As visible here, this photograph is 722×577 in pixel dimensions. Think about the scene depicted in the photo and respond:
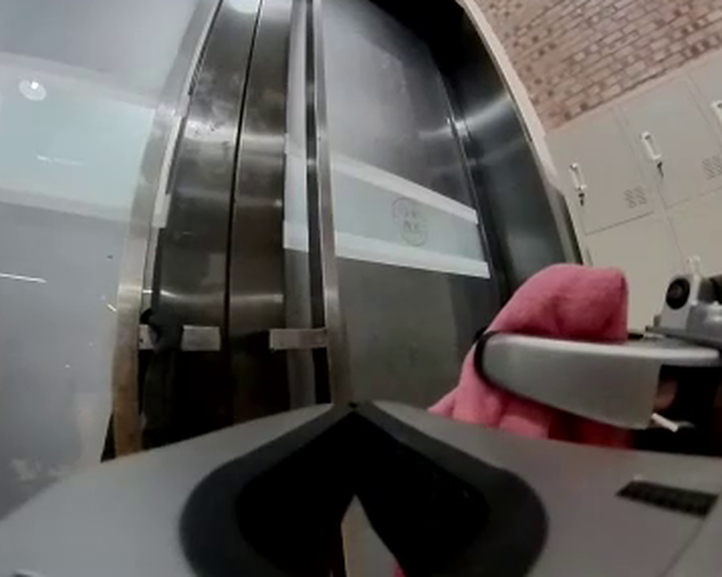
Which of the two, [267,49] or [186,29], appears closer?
[186,29]

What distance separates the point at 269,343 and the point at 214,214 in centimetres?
20.2

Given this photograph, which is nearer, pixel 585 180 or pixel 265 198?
pixel 265 198

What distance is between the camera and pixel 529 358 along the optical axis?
129 millimetres

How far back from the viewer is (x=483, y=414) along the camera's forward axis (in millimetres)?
137

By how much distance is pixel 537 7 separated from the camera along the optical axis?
1.269 metres

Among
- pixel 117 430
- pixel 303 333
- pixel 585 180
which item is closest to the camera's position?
pixel 117 430

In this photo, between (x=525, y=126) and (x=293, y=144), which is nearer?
(x=293, y=144)

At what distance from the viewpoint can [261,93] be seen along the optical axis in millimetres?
478

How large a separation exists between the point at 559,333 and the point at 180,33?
69.2 cm

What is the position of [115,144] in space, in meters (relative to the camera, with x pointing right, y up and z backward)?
(-0.336, 0.193, -0.312)

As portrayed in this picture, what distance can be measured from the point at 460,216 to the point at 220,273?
2.421ft

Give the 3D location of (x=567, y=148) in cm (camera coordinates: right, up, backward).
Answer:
(77.5, 49.9, -94.4)

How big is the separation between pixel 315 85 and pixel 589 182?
97.7 centimetres

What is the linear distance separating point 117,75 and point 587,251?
4.249 ft

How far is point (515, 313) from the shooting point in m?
0.140

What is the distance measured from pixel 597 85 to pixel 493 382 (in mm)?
1800

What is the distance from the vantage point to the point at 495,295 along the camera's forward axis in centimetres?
93.0

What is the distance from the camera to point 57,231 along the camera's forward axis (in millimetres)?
259

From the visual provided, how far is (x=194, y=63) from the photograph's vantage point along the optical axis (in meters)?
0.393

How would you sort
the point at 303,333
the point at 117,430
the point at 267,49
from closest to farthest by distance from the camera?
the point at 117,430, the point at 303,333, the point at 267,49

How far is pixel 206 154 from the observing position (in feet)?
1.283

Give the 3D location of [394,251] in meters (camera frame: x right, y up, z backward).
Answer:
(0.074, 0.082, -0.663)
